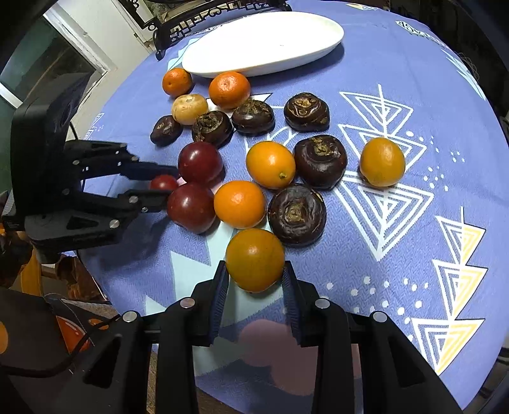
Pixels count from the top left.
Based on the photo, is the orange fruit at (x=255, y=253) too wide to grip with fingers that open to 5 centimetres?
no
Based on the photo, is the dark brown round fruit at (x=297, y=213) too wide to grip with fingers that open to 2 centimetres?
yes
